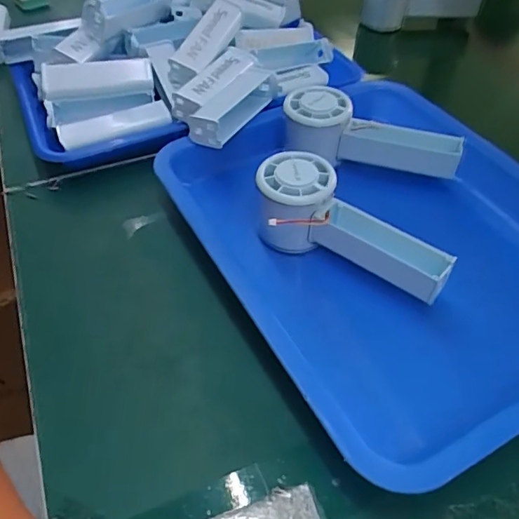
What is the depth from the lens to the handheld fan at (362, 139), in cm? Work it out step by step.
Opposite edges: (282, 109), (456, 170)
Actual size across the line of sight ≈ 15.9 cm
Size in the image = √((456 − 282)² + (170 − 109)²) = 184 px
Focal length ≈ 510 px
Depth = focal length × actual size ÷ size in the image = 510 × 15.9 ÷ 184 = 44.1 cm
